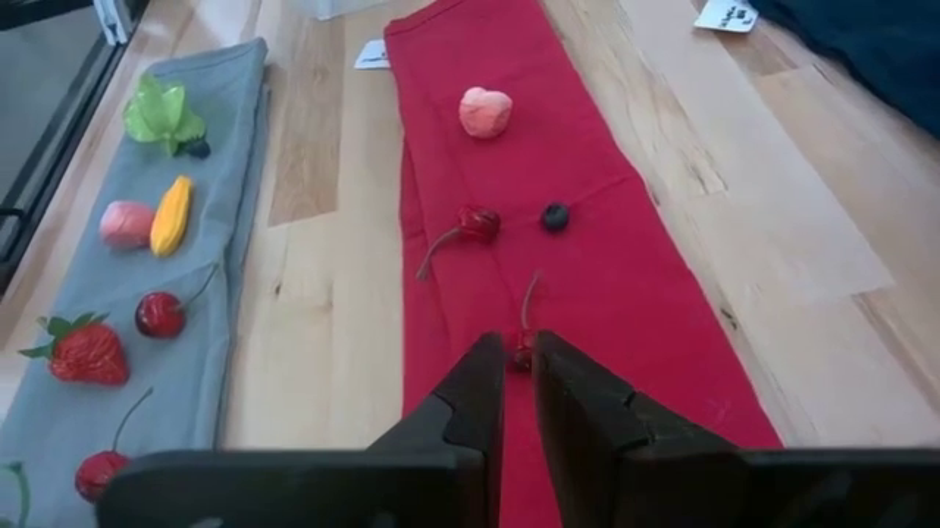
> How far does the arm still need to advance before the fingertips are even with the dark berry at 555,217 (centimeters)?
14
> Looking at the image, is the dark berry at 555,217 situated on the gripper's left or right?
right
